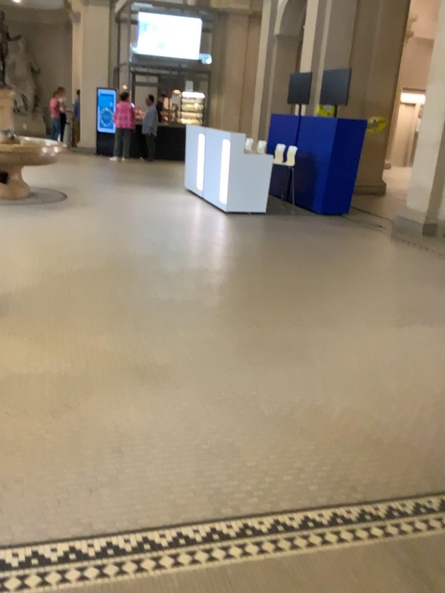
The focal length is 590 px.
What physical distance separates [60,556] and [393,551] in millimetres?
1153

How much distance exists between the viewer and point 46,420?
8.97 ft

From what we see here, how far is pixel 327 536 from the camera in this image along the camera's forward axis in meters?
2.15

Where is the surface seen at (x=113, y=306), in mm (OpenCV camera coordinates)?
(-795, 76, 4284)

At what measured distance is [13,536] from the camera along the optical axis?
6.56ft

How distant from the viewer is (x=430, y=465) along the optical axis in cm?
267

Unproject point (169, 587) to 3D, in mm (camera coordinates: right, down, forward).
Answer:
(-169, 916, 1860)

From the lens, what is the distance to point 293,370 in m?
3.53

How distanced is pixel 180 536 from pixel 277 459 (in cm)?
67

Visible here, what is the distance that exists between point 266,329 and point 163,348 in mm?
836

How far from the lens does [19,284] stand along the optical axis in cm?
454

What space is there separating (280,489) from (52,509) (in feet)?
2.91

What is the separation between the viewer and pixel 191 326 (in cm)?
407

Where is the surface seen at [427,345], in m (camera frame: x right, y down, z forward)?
(1.41, 0.34, 4.11)

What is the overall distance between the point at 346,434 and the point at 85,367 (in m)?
1.46

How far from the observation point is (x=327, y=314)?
4.54 m

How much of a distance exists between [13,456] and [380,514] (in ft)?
4.91

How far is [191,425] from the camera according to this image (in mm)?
2809
